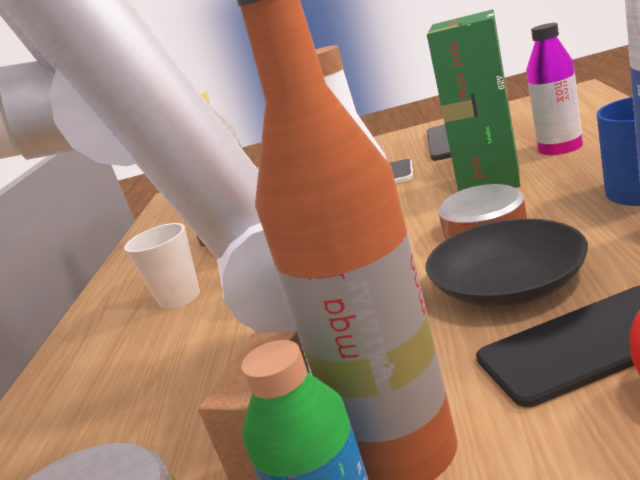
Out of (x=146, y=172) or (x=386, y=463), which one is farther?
(x=146, y=172)

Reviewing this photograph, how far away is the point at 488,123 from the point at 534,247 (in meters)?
0.191

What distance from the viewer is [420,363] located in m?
0.365

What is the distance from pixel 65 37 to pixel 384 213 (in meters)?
0.206

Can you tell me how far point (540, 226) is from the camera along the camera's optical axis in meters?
0.587

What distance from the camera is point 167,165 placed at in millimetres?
404

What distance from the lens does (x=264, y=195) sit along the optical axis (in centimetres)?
33.2

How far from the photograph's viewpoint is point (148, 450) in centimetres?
27.1

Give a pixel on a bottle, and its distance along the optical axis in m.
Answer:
(553,93), 0.770 m

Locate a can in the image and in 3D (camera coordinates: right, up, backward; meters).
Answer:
(480,207), at (0.157, 0.032, -0.638)

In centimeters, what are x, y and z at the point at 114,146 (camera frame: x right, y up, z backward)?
(-12.9, 5.9, -41.0)

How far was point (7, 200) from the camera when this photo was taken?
0.818m

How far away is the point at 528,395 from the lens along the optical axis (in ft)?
1.379

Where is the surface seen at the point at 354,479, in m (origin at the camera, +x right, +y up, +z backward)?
(0.018, -0.123, -0.335)

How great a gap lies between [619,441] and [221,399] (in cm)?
23.1

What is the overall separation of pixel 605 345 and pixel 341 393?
0.199m

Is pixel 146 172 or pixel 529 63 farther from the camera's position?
pixel 529 63

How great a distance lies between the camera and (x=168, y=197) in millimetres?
424

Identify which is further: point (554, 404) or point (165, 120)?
point (554, 404)
